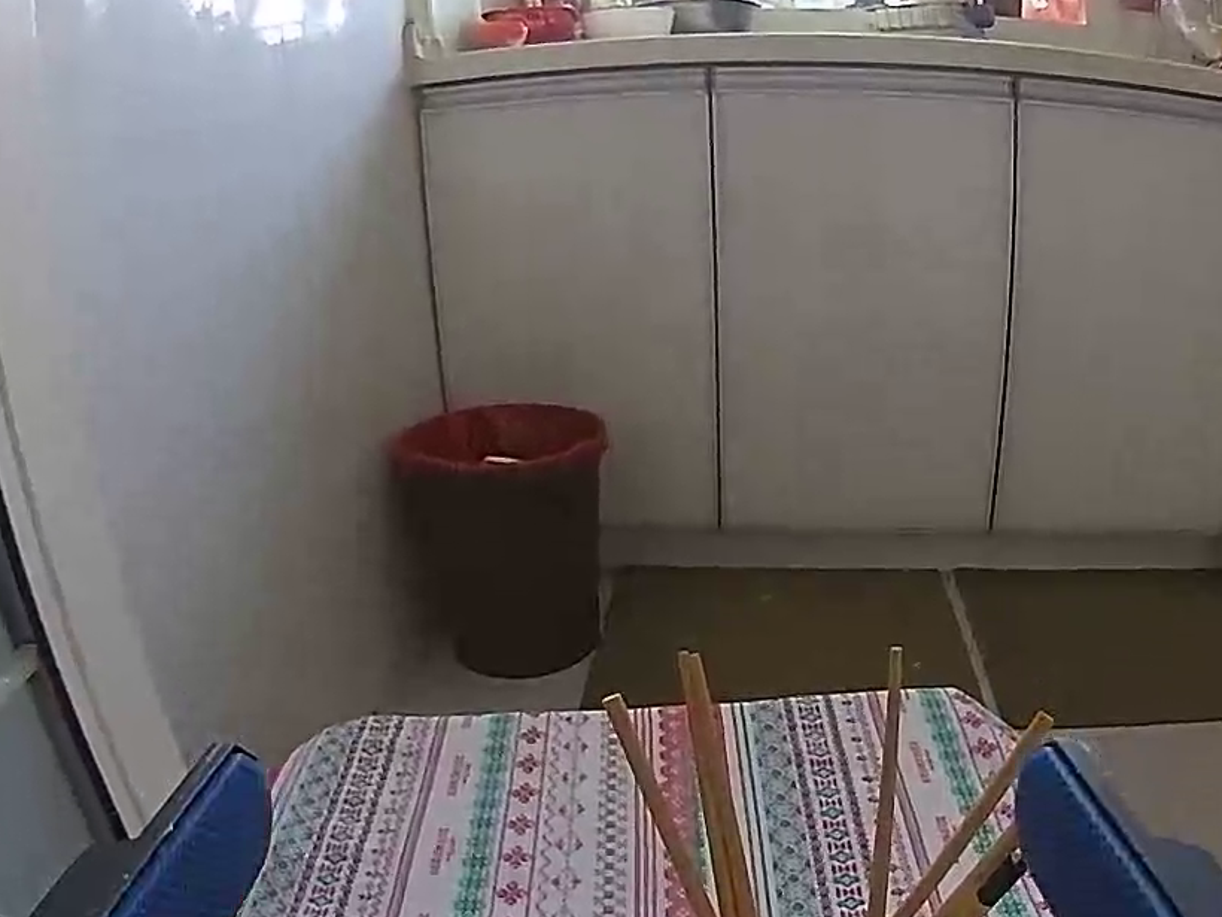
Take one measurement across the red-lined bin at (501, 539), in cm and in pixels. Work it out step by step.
Real size ≈ 37.3 cm
Edge pixels: (498, 401), (498, 679)
Size in the image = 679 − 401 = 278 px
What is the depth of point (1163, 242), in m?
1.087
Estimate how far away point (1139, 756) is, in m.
0.931
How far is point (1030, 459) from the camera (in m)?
1.244
